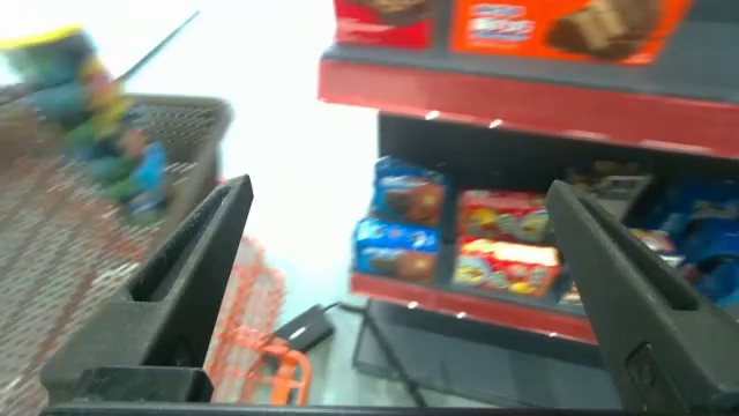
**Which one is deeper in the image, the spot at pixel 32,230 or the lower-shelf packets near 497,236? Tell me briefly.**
The lower-shelf packets near 497,236 is more distant.

